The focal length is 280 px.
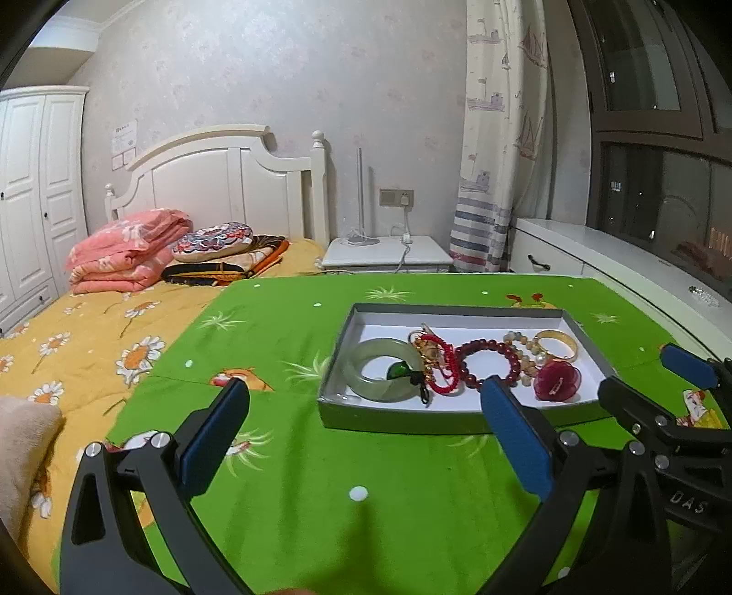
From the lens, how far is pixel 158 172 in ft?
3.93

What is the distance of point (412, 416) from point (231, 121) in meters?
1.60

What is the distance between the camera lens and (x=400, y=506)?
0.15 m

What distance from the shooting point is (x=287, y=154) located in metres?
1.26

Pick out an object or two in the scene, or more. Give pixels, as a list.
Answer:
- yellow floral cover (83, 348)
- jade bangle (384, 369)

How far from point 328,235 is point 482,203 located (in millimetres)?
771

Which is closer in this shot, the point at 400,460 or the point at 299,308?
the point at 400,460

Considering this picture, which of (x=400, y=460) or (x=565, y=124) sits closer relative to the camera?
(x=400, y=460)

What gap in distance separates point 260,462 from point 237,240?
1023 mm

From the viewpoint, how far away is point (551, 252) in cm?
70.0

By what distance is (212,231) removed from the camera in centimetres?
107.7

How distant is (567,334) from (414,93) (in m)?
1.36

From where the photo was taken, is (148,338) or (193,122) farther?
(193,122)

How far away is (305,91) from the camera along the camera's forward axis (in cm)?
111.2

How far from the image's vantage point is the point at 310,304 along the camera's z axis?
422 millimetres

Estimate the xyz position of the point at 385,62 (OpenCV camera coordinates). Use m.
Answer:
(0.105, -1.198, 1.044)

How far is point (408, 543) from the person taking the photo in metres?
0.13

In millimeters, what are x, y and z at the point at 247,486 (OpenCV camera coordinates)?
(-86, 136, 161)
